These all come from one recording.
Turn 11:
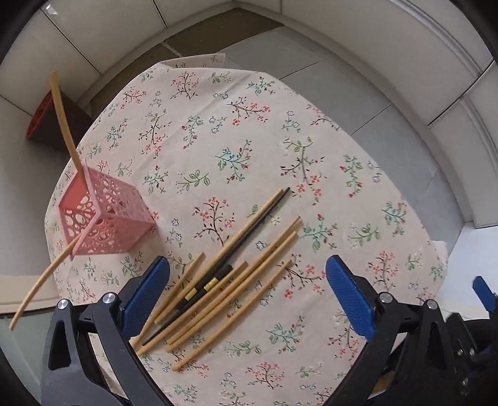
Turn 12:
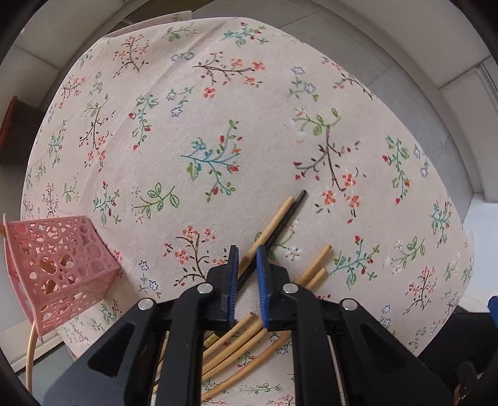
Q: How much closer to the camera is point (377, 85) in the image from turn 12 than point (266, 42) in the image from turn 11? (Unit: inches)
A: 9.0 inches
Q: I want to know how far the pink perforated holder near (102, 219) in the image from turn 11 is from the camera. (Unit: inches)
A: 5.3 inches
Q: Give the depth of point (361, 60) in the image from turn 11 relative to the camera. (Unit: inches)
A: 17.7 inches
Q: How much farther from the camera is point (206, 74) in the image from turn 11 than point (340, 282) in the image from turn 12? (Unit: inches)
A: 4.7 inches
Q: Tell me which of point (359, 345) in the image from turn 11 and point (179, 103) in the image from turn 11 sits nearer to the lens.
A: Point (359, 345) in the image from turn 11
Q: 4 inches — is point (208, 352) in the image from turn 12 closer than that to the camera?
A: Nope
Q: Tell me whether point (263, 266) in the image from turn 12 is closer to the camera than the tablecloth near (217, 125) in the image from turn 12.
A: Yep
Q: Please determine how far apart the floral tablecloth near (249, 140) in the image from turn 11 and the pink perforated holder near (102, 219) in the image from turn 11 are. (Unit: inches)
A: 7.3 inches
